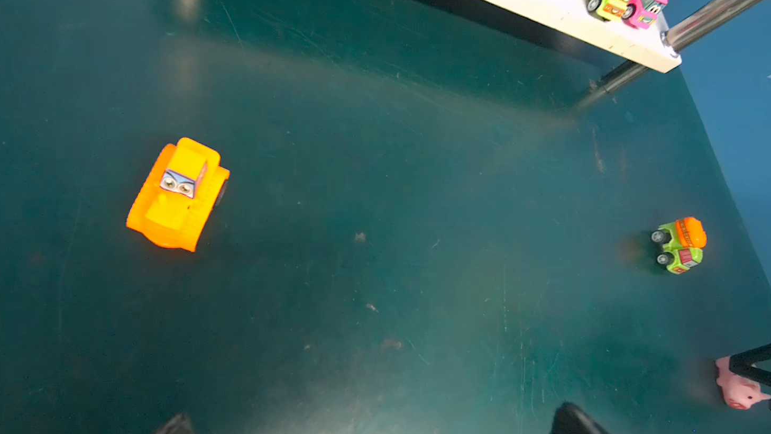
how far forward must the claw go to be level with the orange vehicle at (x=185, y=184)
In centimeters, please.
7.7 cm
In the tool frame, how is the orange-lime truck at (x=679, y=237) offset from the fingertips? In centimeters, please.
Right: 31.7 cm, down: 8.7 cm, forward: 24.8 cm
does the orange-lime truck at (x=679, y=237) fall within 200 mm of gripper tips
Nope
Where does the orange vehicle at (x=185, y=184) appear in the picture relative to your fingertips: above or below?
Above
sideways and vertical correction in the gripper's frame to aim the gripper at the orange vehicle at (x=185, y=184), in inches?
Left: 2.9 in, up: 1.3 in
